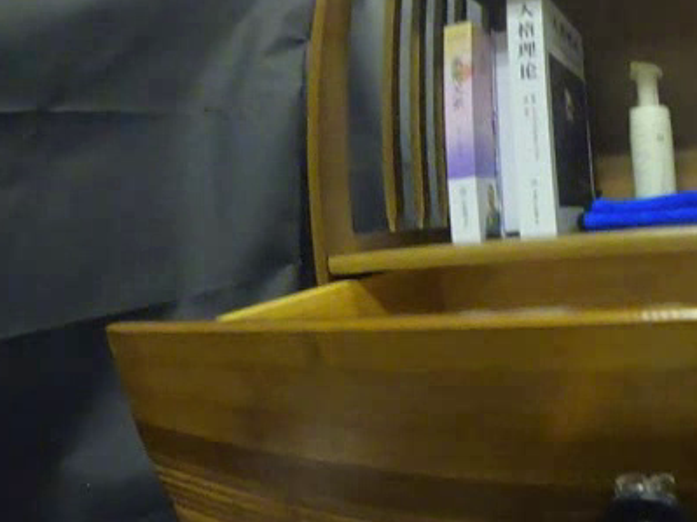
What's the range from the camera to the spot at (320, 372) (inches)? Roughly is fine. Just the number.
8
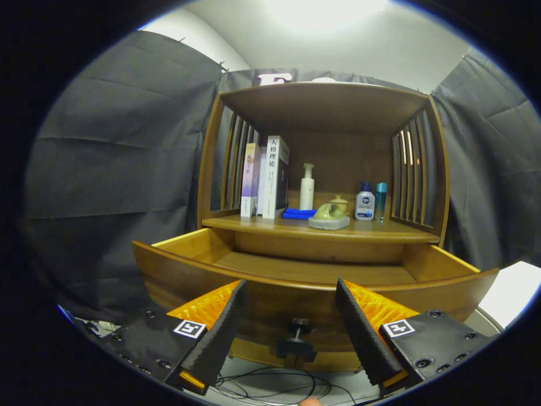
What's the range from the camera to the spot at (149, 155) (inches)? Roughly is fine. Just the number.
31
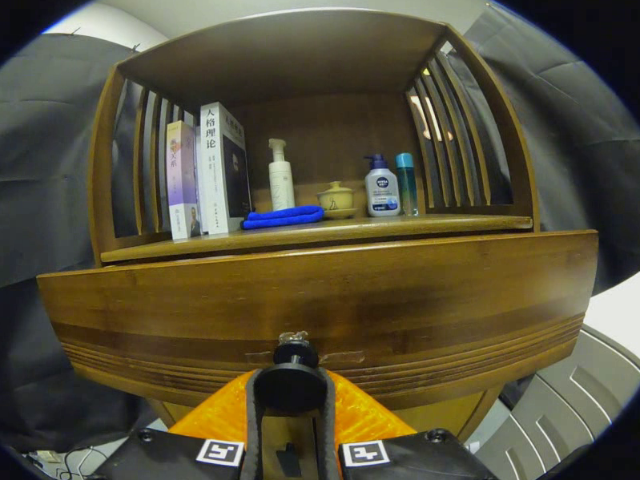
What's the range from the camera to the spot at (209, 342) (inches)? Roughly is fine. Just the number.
6
